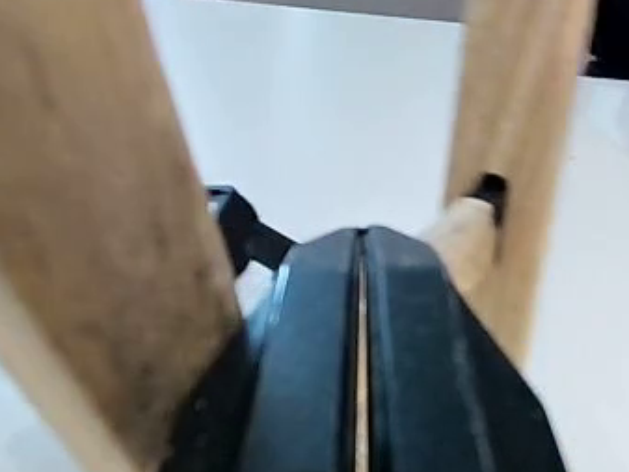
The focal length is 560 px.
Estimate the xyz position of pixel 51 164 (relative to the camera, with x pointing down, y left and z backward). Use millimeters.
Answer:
(-8, 31, -68)

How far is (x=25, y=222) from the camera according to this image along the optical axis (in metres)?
0.068

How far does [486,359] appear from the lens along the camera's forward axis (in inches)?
2.62

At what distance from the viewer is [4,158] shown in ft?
0.214

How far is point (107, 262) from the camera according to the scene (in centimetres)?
7.3

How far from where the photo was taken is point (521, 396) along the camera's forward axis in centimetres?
6.3

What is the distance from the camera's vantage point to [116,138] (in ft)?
0.231

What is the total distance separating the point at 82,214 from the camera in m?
0.071

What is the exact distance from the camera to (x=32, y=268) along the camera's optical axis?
70mm

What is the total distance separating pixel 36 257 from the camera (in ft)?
0.229
